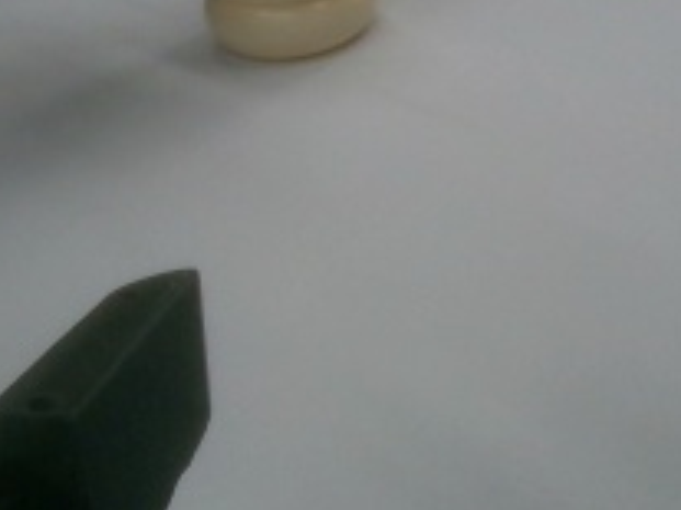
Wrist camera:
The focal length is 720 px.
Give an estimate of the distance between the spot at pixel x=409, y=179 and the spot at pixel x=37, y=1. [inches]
Best guess: 14.2 inches.
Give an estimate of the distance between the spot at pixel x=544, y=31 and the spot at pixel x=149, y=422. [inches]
Best guess: 15.0 inches.
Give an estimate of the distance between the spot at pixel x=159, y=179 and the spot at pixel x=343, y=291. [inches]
Best guess: 4.8 inches.
